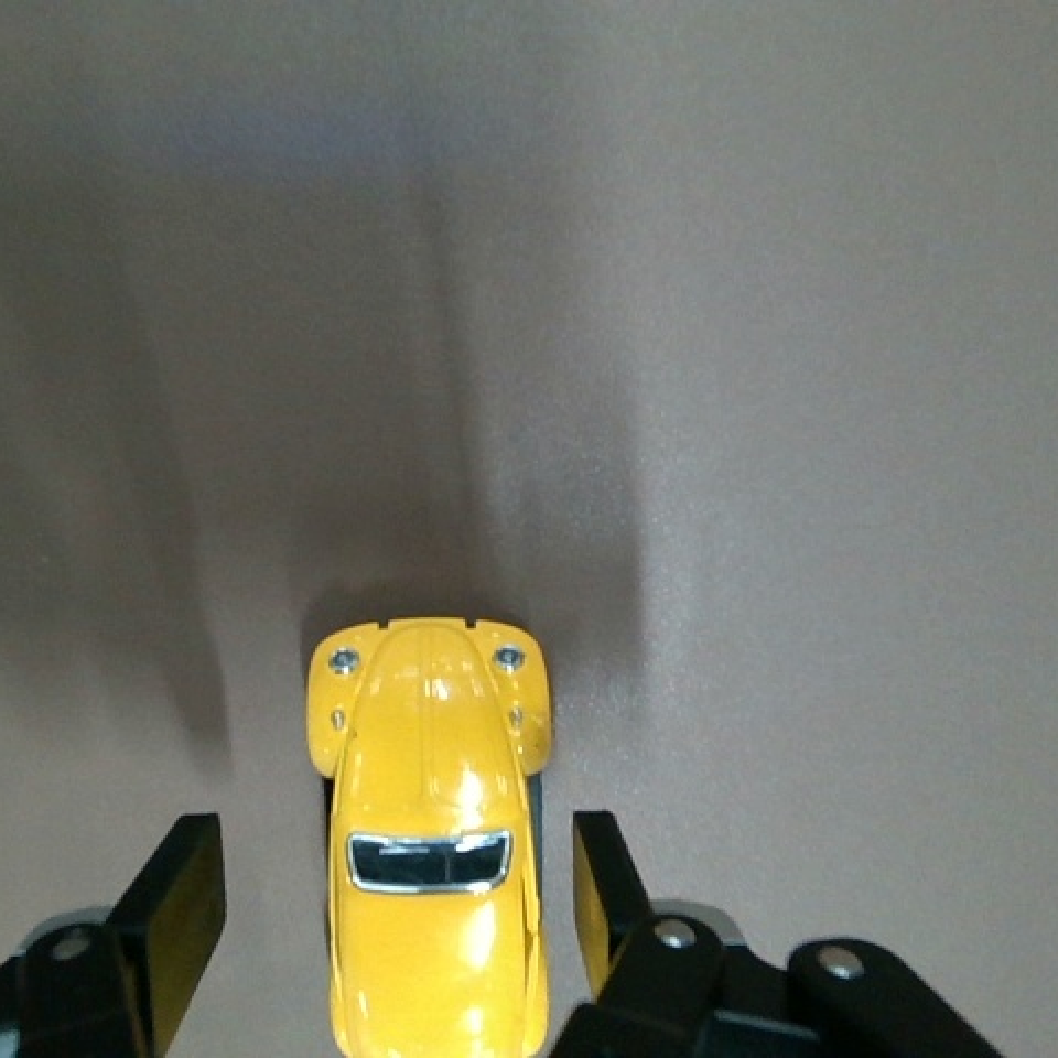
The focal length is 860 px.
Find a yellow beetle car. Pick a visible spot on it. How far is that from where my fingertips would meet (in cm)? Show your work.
Where the fingertips would meet: at (399, 843), depth ≈ 16.4 cm
Yellow beetle car: at (428, 706), depth ≈ 14.3 cm
Ahead = object depth - fingertip depth = 14.3 - 16.4 = -2.1 cm
Right of the fingertips ≈ 0.6 cm
Down from the fingertips ≈ -3.1 cm
Total distance = sqrt(ahead^2 + right^2 + down^2) = sqrt((-2.1)^2 + 0.6^2 + (-3.1)^2) = 3.8 cm
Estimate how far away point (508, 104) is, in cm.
15.0
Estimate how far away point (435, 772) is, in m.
0.141
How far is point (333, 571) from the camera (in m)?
0.169
